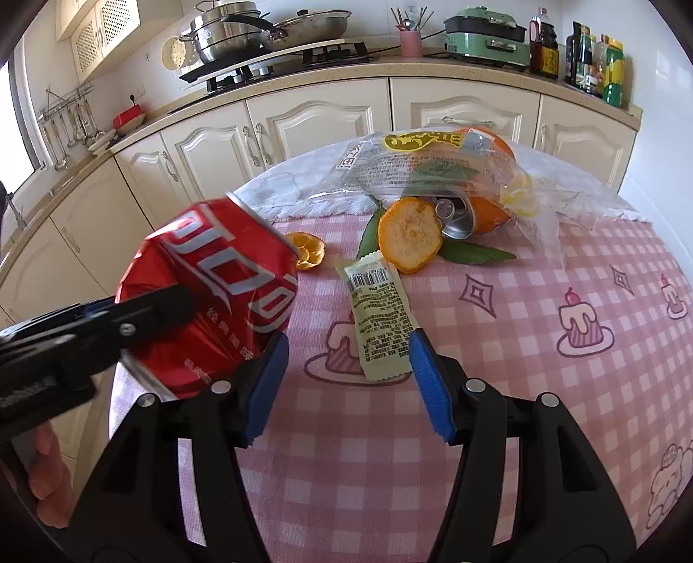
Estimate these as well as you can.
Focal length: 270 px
**Along the viewing direction, how far away is the wrapper located at 377,314 (cm)? Just the number.**
14.6

**How wide is the big orange peel located at 409,238 from the gripper's point of view (cm)? Just the number.**
4.4

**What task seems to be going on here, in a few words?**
Clearing rubbish off a table

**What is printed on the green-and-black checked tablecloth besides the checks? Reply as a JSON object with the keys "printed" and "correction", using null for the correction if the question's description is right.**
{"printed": "cake slices or desserts and diamond shapes", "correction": "The tablecloth is pink and white checked, not green and black."}

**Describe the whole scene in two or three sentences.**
A table with a checked cloth stands in a kitchen, holding litter such as an empty-looking wrapper, fruit peel, leaves and a clear plastic bag. Black gripper parts with blue tips reach in from the front, and a crumpled red can is at the left. Behind the table are pale cabinets and a counter with pots, a stove and bottles.

